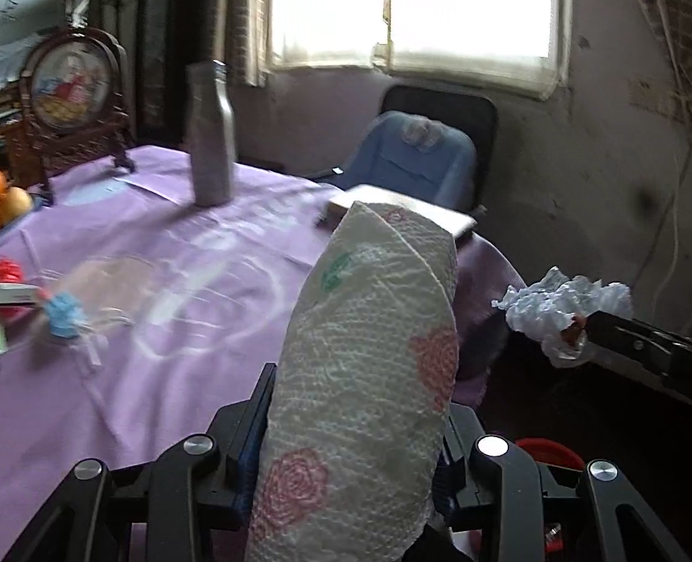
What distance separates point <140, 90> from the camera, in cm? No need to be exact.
184
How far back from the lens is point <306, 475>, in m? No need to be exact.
0.06
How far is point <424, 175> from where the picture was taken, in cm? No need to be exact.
93
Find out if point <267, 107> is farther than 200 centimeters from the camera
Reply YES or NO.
NO
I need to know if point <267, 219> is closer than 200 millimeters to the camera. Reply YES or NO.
NO
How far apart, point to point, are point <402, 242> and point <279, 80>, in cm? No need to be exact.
160
